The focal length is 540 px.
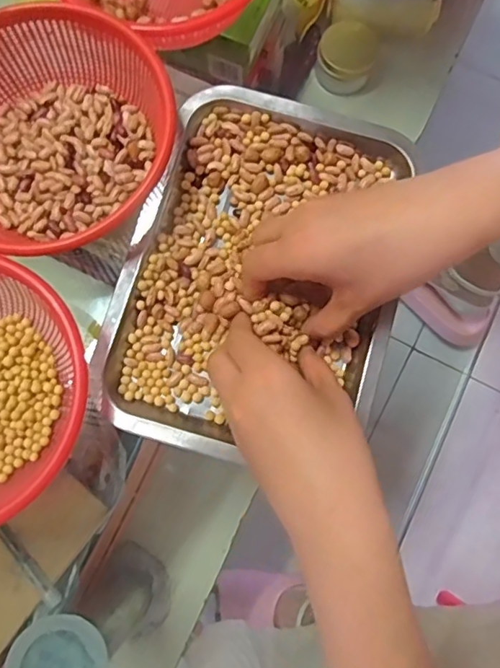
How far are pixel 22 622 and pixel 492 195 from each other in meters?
0.41

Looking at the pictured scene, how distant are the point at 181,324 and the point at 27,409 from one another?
0.12 meters

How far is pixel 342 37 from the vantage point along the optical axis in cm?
61.6

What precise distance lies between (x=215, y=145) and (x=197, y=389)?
0.577ft

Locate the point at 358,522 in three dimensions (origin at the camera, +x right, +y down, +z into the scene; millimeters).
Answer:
(52, 91, 265)

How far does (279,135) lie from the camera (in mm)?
392

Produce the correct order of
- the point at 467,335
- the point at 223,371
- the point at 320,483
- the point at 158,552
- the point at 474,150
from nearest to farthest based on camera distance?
the point at 320,483, the point at 223,371, the point at 158,552, the point at 467,335, the point at 474,150

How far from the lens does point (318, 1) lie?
615 millimetres

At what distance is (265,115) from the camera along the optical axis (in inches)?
15.50

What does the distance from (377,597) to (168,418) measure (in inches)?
6.71

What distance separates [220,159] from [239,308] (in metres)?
0.11

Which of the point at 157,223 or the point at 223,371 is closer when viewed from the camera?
the point at 223,371

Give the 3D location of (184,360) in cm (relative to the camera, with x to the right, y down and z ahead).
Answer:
(-4.5, 1.8, 37.5)

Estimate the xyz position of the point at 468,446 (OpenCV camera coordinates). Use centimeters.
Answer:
(32.6, 16.8, 81.4)

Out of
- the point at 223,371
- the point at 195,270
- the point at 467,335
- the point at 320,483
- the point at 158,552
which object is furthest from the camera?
the point at 467,335

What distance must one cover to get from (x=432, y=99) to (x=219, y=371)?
0.53 meters

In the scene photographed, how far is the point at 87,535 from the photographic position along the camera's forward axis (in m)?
0.40

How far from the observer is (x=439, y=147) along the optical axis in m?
1.02

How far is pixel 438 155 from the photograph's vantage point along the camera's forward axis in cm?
102.8

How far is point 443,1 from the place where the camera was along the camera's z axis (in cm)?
62.9

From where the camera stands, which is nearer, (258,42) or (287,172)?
(287,172)

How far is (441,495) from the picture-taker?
787 mm

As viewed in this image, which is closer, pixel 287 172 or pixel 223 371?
pixel 223 371
